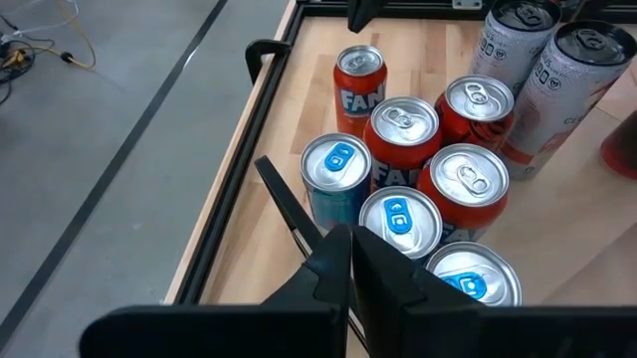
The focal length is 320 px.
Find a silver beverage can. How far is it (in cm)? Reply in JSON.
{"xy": [589, 51], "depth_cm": 24.0}
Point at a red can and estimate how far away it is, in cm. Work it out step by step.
Pixel: (359, 69)
Endpoints: (334, 91), (384, 91)
Span in the image = 384 - 334 = 50 px
True span ≈ 5.9 cm
Distance from the camera = focal length * true span / span in the image = 320 * 5.9 / 50 = 37.8 cm
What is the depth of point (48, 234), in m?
1.411
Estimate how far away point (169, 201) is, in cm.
142.9
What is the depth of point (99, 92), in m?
1.877
